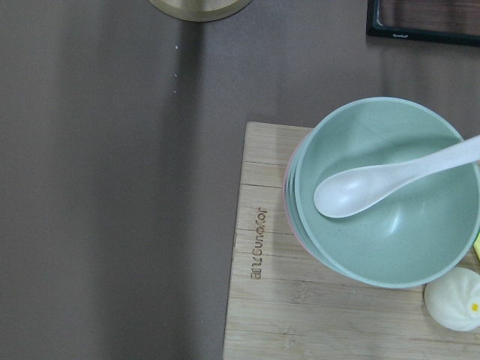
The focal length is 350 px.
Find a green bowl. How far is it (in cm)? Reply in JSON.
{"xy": [412, 236], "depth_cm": 28.1}
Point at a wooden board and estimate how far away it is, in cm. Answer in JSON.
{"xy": [295, 310], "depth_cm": 34.2}
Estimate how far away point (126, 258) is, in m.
0.345
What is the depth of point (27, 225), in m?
0.344
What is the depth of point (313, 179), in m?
0.286
